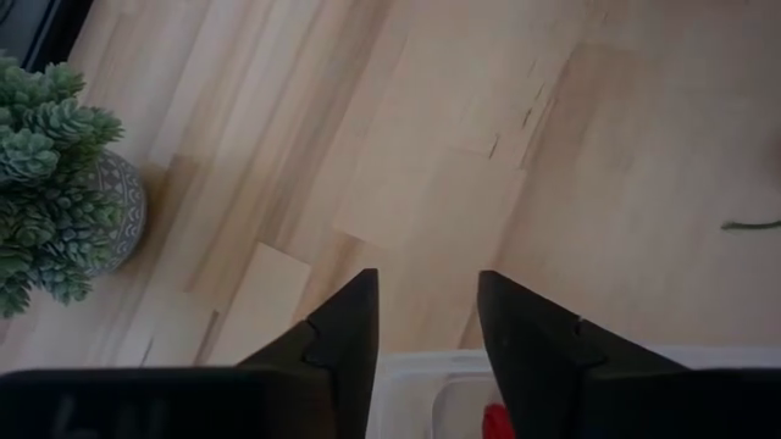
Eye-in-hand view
The lateral offset of the bushy plant seen at <61, 215> from the gripper fingertips is 18.2 centimeters to the left.
Counting only the direction the gripper points, the bushy plant seen at <61, 215> is ahead of the jaw tips by 9.5 centimeters.
